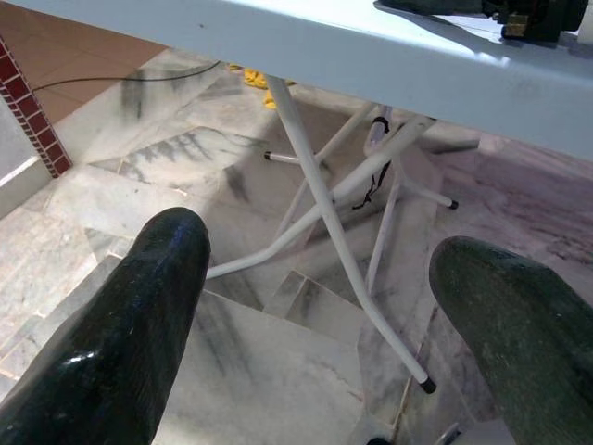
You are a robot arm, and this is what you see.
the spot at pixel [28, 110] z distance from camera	949 mm
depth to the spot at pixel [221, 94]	1407 mm
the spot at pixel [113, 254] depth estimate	948 mm
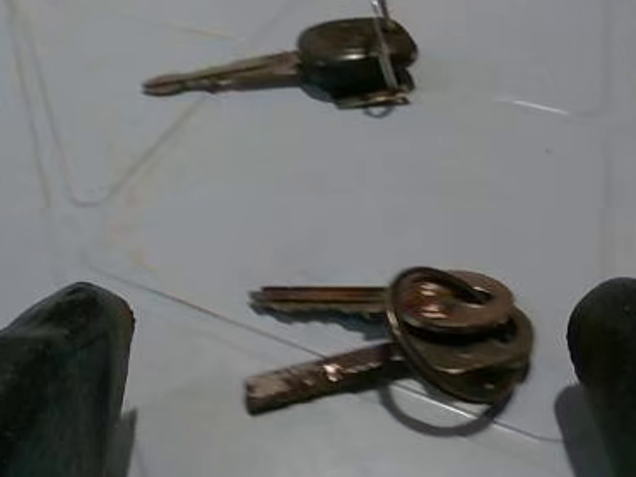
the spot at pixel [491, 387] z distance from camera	112 mm
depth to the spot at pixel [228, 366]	123 mm
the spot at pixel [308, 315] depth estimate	131 mm
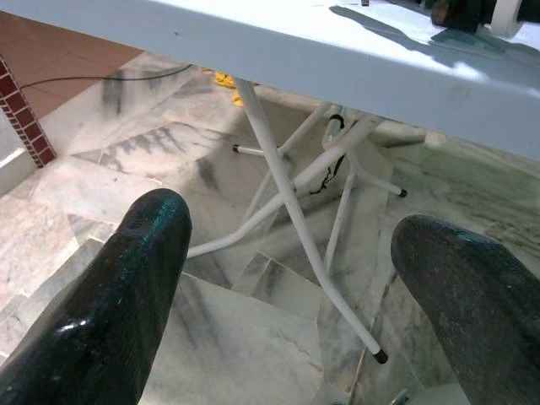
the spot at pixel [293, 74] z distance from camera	228 mm
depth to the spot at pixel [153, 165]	1127 mm
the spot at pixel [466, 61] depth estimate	195 mm
